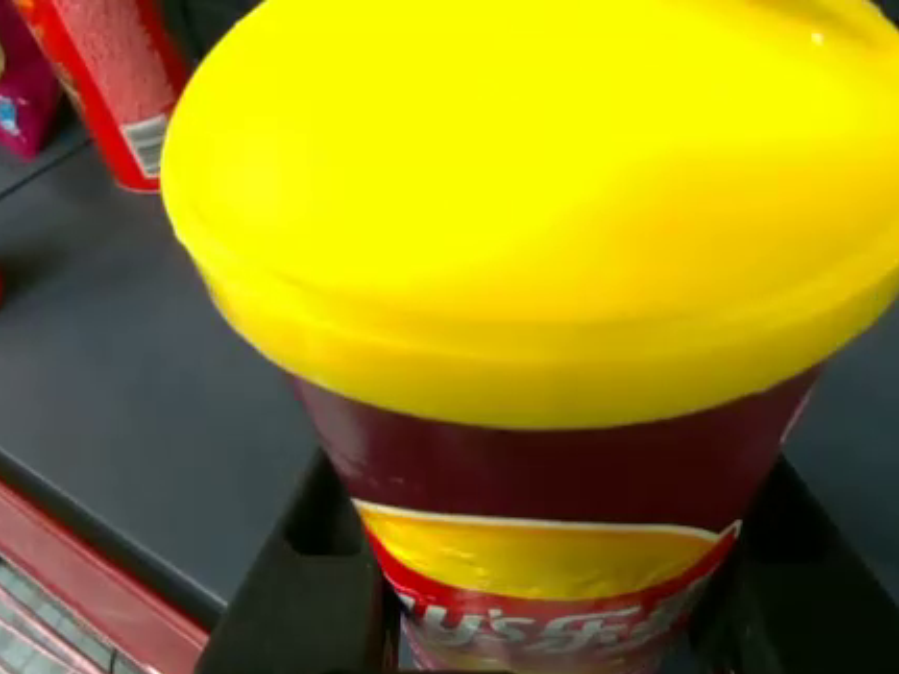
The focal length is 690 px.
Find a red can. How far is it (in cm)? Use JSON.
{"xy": [117, 61], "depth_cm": 33.7}
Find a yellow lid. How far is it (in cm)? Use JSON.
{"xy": [587, 228], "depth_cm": 4.7}
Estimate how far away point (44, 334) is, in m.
0.330
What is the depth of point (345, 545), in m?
0.087
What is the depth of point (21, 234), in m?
0.379
